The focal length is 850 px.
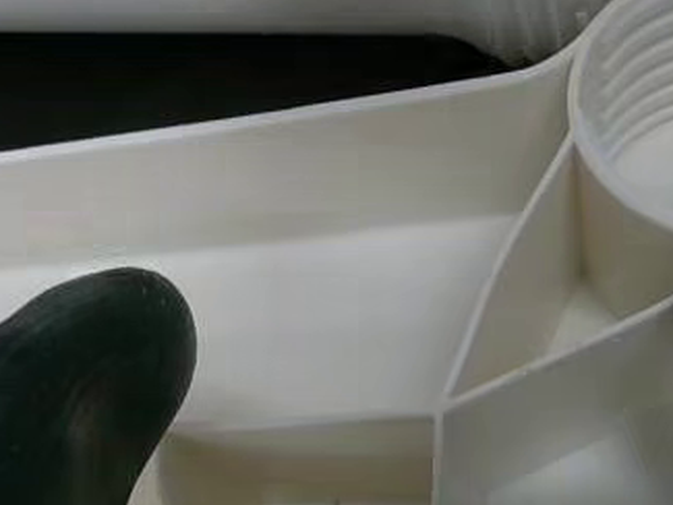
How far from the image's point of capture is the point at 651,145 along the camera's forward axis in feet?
0.45

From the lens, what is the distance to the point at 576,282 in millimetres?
128

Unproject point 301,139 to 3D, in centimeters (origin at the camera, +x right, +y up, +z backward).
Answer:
(-0.5, 1.9, -13.9)

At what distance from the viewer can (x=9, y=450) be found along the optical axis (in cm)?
6.5

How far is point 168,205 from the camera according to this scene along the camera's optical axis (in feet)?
0.51

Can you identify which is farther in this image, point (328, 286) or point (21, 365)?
point (328, 286)

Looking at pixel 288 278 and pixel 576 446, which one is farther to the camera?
pixel 288 278

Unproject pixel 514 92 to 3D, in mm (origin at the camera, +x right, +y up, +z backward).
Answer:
(26, 24, -122)

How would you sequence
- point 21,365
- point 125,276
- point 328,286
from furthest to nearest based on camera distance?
point 328,286 > point 125,276 > point 21,365

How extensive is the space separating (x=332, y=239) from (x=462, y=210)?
0.03 meters

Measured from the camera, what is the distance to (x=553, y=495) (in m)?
0.11

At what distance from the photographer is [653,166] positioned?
5.33 inches

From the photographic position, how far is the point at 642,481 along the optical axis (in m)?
0.11

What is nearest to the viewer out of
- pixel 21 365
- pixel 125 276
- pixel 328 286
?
pixel 21 365

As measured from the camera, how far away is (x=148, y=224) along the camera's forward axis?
16.1 centimetres

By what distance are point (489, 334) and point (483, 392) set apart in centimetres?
1.3

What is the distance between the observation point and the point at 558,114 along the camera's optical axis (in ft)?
0.41

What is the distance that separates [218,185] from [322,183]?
1.9 cm

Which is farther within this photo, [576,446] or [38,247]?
[38,247]

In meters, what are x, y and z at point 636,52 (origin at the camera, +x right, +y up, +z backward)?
(0.047, 0.031, -0.128)

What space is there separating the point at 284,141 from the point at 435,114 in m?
0.03

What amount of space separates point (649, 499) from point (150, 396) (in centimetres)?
6.7
